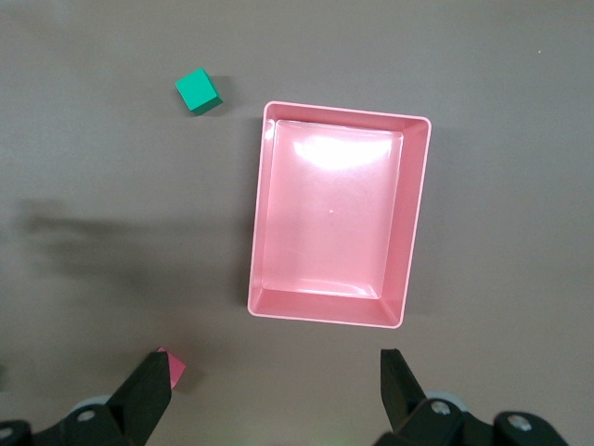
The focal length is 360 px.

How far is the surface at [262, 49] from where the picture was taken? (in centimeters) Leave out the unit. 59.5
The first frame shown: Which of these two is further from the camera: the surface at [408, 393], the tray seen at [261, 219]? tray seen at [261, 219]
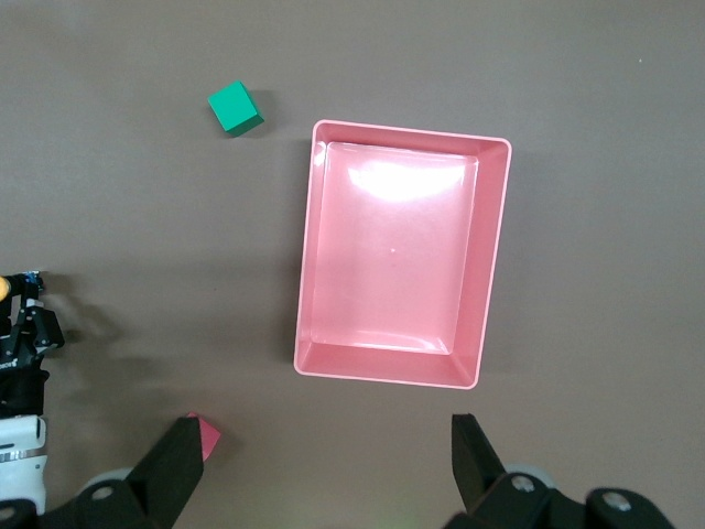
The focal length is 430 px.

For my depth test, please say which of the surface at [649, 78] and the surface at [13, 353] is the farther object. surface at [649, 78]
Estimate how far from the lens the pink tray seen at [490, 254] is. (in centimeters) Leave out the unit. 55.6
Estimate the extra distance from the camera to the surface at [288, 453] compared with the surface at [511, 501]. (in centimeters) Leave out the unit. 59.2
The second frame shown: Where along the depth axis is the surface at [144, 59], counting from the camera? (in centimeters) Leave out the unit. 59.5
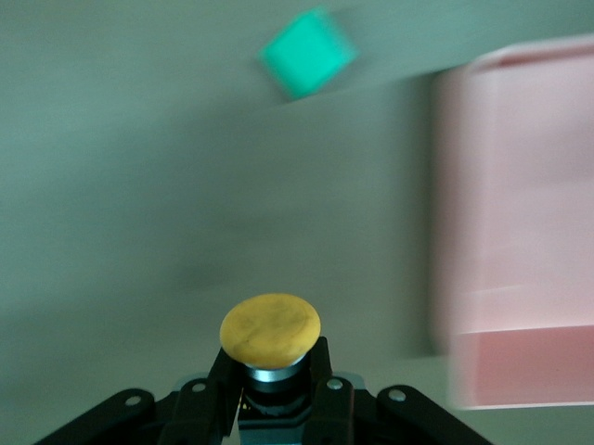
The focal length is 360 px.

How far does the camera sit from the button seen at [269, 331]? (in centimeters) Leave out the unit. 15.1
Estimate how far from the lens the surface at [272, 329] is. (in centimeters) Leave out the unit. 15.1
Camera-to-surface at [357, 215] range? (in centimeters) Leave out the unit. 39.2
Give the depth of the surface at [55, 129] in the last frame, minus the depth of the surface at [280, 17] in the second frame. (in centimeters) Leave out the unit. -21.3
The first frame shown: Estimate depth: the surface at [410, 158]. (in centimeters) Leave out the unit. 58.3
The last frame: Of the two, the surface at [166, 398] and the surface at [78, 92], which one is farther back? surface at [78, 92]
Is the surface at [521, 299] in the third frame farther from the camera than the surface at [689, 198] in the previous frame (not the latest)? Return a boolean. False
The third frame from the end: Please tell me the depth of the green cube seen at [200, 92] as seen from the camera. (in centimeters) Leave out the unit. 56.0
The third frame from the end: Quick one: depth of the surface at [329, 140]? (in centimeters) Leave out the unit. 61.8
